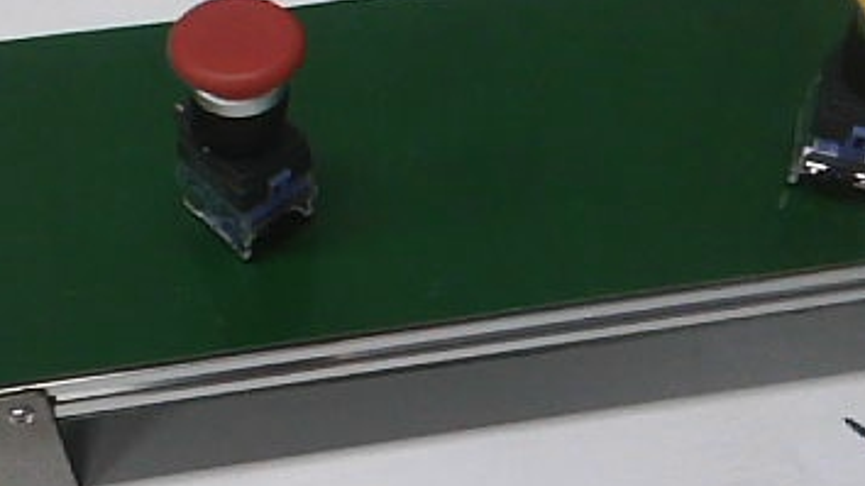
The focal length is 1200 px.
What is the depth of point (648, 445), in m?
0.43
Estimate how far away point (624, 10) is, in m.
0.45
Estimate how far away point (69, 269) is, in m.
0.38
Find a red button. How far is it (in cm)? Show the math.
Pixel: (238, 45)
Edge pixels: (169, 47), (304, 47)
Size in the image = 304 - 169 = 135 px
Real size ~ 3.8 cm
Distance = focal length * real size / size in the image = 1200 * 3.8 / 135 = 33.8 cm
